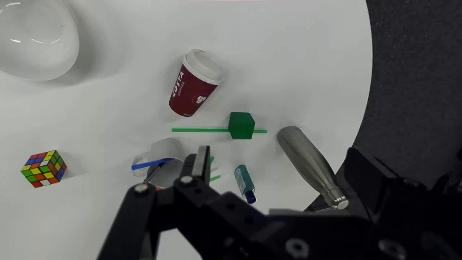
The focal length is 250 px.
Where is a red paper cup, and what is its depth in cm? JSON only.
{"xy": [201, 75], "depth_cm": 44.9}
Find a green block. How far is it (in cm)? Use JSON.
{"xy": [241, 125], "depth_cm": 57.7}
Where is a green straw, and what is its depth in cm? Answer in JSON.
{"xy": [185, 130], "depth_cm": 60.8}
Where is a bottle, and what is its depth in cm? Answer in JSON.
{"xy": [241, 173], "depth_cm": 68.8}
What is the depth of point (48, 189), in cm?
61.1
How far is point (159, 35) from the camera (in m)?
0.479
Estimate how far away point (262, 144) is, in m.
0.692
